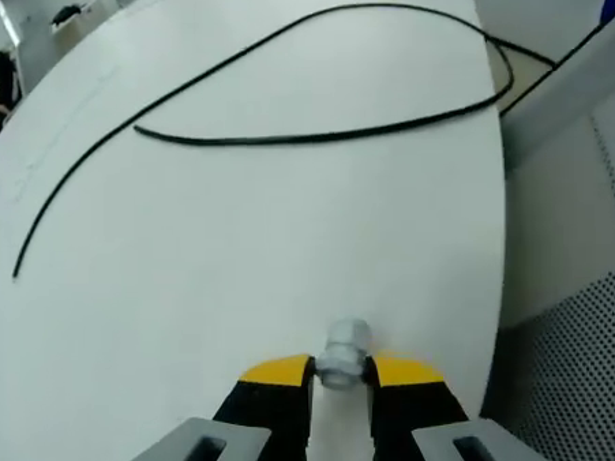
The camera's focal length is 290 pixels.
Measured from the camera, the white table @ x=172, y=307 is 171 mm away.
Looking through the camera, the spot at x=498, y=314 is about 143 mm away.
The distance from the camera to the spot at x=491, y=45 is 291 mm.
